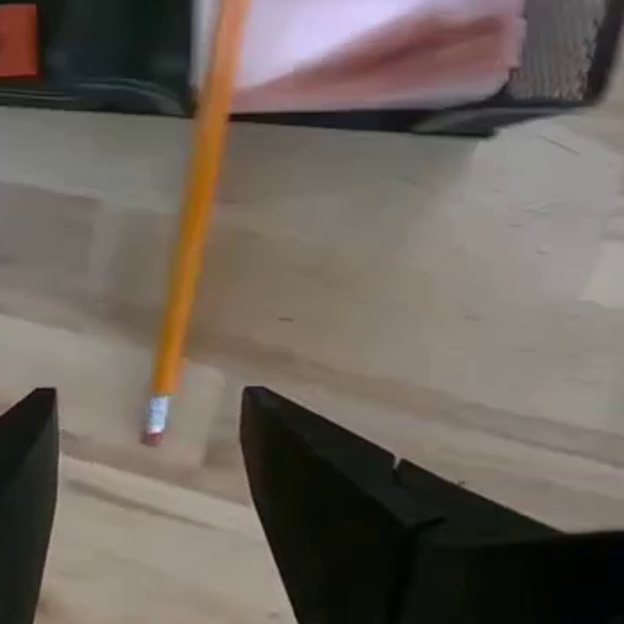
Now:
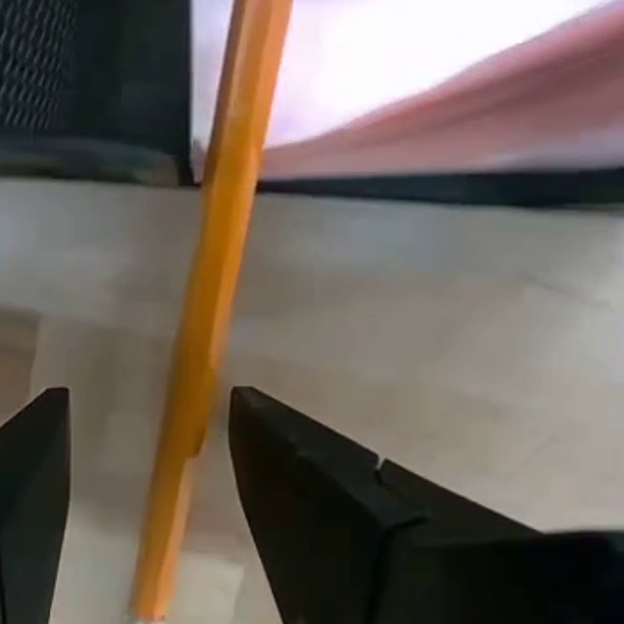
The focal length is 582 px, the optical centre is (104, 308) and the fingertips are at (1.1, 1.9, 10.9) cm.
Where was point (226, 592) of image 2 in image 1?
[215, 387]
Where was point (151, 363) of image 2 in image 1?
[166, 232]
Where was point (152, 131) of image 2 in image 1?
[171, 76]
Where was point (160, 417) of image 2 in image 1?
[170, 269]
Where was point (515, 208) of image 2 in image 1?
[397, 133]
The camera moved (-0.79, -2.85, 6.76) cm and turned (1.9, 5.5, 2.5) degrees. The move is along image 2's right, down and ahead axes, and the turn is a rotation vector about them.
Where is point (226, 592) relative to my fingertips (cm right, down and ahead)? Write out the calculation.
In image 1: (215, 387)
Lens distortion: small
Without the rotation = (215, 387) rotated by (-1.9, -5.5, -2.5) degrees = (162, 402)
Disparity in y = 402 − 592 = -190 px
Pixels from centre = 402 − 308 = 94 px
Depth = (focal length × move down − pixels from centre × move ahead) / disparity = (582 × (-2.85) − 94 × 6.76) / (-190) = (-1658.7 − 635.44) / (-190) = -2294.14 / (-190) = 12.1 cm
Right of the camera = (x − centre x) × depth / focal length = (226 − 104) × 12.1 / 582 = 2.5 cm
Down from the camera = (y − centre y) × depth / focal length = (592 − 308) × 12.1 / 582 = 5.9 cm
Offset = (right, down, depth) − fingertips = (2.5, 5.9, 12.1) − (1.1, 1.9, 10.9) = (1.4, 4.0, 1.2) cm
Between the fingers? no
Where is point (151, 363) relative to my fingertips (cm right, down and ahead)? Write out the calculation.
In image 1: (166, 232)
Lens distortion: small
Without the rotation = (166, 232) rotated by (-1.9, -5.5, -2.5) degrees = (107, 251)
Disparity in y = 251 − 363 = -112 px
Pixels from centre = 251 − 308 = -57 px
Depth = (focal length × move down − pixels from centre × move ahead) / disparity = (582 × (-2.85) − (-57) × 6.76) / (-112) = (-1658.7 − (-385.32)) / (-112) = -1273.38 / (-112) = 11.4 cm
Right of the camera = (x − centre x) × depth / focal length = (151 − 104) × 11.4 / 582 = 0.9 cm
Down from the camera = (y − centre y) × depth / focal length = (363 − 308) × 11.4 / 582 = 1.1 cm
Offset = (right, down, depth) − fingertips = (0.9, 1.1, 11.4) − (1.1, 1.9, 10.9) = (-0.2, -0.8, 0.5) cm
Between the fingers? maybe
